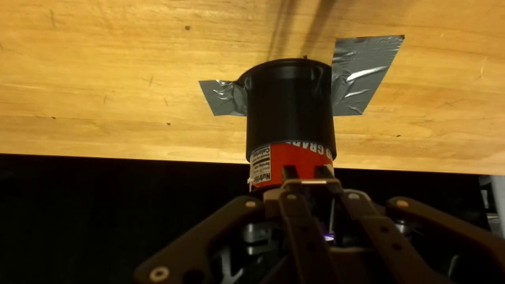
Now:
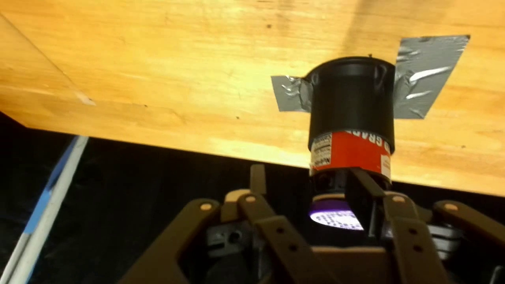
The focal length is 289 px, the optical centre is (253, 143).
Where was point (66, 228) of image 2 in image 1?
out of view
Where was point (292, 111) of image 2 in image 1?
[228, 115]
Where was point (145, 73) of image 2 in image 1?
[43, 83]
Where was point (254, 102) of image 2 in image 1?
[185, 107]
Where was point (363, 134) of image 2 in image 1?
[304, 144]
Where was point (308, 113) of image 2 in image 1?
[245, 118]
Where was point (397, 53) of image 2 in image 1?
[333, 55]
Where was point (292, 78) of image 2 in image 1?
[223, 82]
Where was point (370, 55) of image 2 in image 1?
[305, 57]
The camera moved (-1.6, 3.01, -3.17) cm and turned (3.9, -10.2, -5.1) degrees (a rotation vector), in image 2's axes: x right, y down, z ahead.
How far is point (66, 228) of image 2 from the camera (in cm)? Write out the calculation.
In image 1: out of view, so can't triangulate
Depth ≈ 72.9 cm
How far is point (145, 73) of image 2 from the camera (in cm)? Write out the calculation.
In image 1: (43, 83)
Lens distortion: small
With the camera's turn undone = (43, 83) rotated by (-3.9, 10.2, 5.1) degrees = (120, 94)
Shift in x = 120 - 145 = -25 px
Pixels from centre = 120 - 253 = -133 px
Depth = (focal length * move right - pixels from centre * move ahead) / shift = (289 * (-1.6) - (-133) * (-3.17)) / (-25) = (-462.4 - 421.61) / (-25) = -884.01 / (-25) = 35.4 cm
